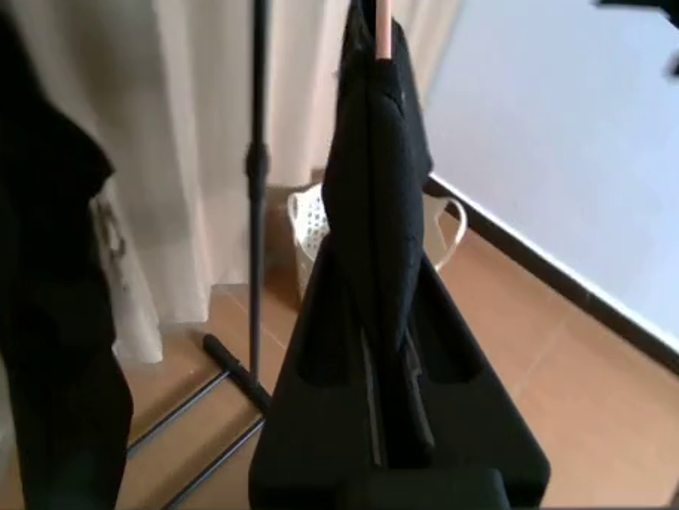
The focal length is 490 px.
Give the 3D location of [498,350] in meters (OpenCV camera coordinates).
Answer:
(0.482, 0.289, 1.461)

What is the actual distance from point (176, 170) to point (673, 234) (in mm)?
1249

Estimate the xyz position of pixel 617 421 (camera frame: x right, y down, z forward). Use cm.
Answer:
(79.5, 47.7, 136.8)

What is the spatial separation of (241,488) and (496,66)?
1309 millimetres

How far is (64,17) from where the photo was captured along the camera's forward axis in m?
0.58

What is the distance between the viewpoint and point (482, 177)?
161.9cm

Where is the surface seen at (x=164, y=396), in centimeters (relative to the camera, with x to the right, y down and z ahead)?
(-44.9, 36.1, 121.4)

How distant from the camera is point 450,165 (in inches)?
66.85

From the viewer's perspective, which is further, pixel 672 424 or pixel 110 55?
pixel 672 424

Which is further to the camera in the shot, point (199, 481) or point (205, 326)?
point (205, 326)

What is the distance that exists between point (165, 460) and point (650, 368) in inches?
56.88

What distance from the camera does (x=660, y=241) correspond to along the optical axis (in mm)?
1302

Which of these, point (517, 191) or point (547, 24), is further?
point (517, 191)

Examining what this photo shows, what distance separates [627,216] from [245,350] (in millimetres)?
1119

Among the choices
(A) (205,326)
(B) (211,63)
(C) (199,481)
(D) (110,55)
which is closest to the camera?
(D) (110,55)

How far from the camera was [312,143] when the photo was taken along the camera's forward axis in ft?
4.03

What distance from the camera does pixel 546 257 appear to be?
159.5cm

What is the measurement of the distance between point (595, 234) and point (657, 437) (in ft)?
1.98

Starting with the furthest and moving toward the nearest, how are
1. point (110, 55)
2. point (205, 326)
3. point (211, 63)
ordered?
point (205, 326), point (211, 63), point (110, 55)

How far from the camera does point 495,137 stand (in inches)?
59.14

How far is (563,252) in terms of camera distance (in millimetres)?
1538

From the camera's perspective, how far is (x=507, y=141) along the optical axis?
1.48 m

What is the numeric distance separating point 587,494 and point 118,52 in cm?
141.8
